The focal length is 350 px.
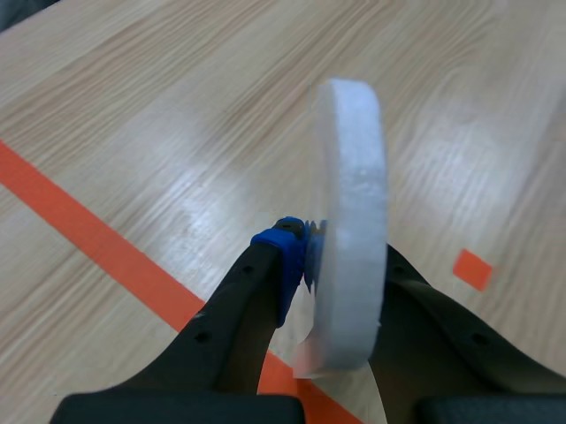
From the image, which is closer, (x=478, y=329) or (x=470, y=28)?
(x=478, y=329)

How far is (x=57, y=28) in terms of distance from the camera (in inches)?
11.25

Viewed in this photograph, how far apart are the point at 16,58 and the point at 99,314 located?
0.225 metres

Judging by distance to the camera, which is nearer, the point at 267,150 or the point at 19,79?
the point at 267,150

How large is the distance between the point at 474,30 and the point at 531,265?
8.29 inches

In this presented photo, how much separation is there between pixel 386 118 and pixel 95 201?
0.671ft

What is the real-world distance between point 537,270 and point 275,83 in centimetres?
21.3

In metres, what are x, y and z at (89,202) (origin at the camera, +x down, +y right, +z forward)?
(-0.010, -0.123, 0.216)

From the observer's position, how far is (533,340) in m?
0.185

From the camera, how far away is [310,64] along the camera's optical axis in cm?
27.1

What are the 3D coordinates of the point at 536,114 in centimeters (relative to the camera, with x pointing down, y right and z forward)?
(-7.7, 18.5, 25.5)

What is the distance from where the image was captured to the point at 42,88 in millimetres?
257

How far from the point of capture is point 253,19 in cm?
29.4

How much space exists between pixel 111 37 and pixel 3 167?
13.5cm

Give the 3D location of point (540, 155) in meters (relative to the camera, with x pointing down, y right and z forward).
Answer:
(-0.043, 0.176, 0.238)

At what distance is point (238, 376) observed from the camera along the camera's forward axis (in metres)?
0.072

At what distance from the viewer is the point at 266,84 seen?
0.262 m

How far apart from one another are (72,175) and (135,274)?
85 millimetres

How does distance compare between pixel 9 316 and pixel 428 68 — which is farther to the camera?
pixel 428 68

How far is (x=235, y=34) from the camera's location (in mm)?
285

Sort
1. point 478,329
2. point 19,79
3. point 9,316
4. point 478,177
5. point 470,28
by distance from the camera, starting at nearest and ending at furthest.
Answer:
1. point 478,329
2. point 9,316
3. point 478,177
4. point 19,79
5. point 470,28

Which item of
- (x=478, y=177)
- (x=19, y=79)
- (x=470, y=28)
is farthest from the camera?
(x=470, y=28)

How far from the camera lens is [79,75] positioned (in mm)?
263
